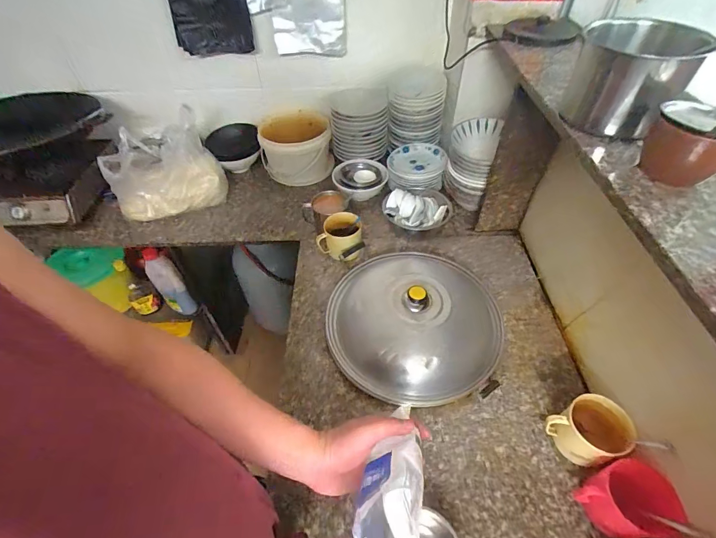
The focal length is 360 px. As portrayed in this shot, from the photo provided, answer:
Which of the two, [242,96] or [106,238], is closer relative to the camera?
[106,238]

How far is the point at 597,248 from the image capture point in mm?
783

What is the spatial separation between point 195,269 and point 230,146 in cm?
44.1

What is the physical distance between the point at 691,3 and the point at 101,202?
1705 millimetres

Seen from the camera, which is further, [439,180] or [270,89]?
[270,89]

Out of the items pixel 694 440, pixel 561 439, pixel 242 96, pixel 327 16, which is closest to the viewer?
pixel 694 440

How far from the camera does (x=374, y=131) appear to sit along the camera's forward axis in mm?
1154

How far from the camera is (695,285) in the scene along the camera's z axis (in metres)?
0.338

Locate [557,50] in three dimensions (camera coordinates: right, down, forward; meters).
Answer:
(0.437, -0.479, 0.782)

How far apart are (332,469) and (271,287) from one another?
105.3 centimetres

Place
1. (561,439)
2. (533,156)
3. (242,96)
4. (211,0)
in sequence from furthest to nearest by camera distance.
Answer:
1. (242,96)
2. (211,0)
3. (533,156)
4. (561,439)

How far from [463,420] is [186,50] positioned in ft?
4.228

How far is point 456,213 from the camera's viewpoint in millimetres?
1079

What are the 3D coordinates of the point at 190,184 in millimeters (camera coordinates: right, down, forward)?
(-494, -248, 1055)

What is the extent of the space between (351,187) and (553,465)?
2.700 ft

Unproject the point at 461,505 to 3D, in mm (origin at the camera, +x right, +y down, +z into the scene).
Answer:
(173, 395, 598)

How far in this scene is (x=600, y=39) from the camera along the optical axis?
510mm

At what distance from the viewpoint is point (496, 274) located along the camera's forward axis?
0.917 metres

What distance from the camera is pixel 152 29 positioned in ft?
3.583

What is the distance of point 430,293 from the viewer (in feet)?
2.522

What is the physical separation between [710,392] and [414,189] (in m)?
0.779

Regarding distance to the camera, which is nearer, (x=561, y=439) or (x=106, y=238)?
(x=561, y=439)

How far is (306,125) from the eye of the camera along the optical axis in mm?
1270
